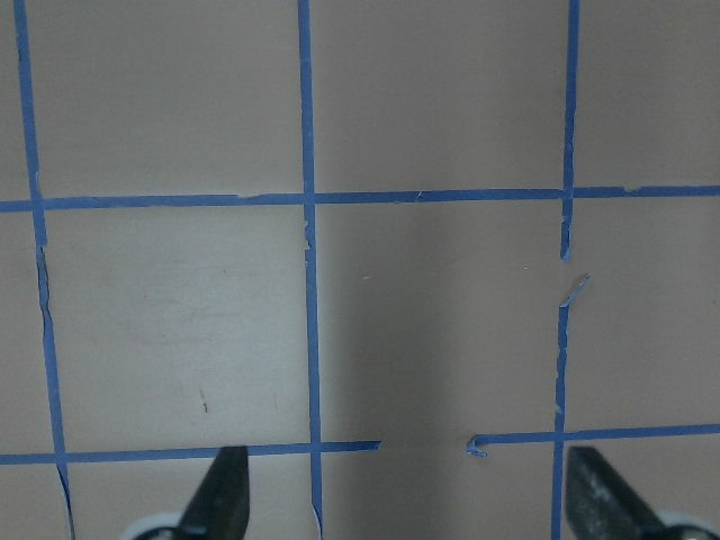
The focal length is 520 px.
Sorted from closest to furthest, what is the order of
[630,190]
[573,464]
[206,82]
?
1. [573,464]
2. [206,82]
3. [630,190]

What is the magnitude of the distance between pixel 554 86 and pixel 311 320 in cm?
30.8

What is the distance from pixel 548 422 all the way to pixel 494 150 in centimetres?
27.0

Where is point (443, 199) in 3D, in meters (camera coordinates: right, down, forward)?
(0.074, -0.067, 0.481)

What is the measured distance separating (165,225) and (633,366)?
1.527 feet

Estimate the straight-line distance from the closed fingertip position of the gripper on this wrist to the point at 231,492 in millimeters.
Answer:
55

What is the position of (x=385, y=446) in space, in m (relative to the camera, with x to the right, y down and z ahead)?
(0.022, 0.170, 0.509)

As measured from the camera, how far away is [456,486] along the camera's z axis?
51.9 centimetres

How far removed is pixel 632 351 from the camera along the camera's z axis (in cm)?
51.0

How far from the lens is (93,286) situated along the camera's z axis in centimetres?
47.3

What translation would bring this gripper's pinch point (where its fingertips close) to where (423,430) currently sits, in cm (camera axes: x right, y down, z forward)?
(4.7, 9.7, 34.9)

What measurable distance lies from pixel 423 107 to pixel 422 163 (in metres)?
0.050

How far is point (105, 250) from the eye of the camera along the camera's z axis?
0.469 meters

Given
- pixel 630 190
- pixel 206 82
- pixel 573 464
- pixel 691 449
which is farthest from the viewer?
pixel 691 449

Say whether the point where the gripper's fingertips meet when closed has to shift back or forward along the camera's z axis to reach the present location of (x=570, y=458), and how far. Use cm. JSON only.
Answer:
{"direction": "back", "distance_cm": 1.8}

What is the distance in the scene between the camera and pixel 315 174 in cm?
47.1

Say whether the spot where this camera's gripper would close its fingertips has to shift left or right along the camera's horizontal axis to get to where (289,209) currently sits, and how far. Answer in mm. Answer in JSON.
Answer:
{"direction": "left", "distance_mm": 79}

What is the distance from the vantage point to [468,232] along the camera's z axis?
48.6 centimetres

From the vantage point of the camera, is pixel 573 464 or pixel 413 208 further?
pixel 413 208

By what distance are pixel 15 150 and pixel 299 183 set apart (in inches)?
9.77

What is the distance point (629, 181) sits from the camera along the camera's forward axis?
0.488 metres

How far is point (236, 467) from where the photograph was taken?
134mm

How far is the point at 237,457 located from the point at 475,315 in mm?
384

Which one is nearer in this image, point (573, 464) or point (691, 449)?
point (573, 464)

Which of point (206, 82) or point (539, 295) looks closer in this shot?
point (206, 82)

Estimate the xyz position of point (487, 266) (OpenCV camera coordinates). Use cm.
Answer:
(11.7, -0.6, 49.1)

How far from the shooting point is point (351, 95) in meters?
0.463
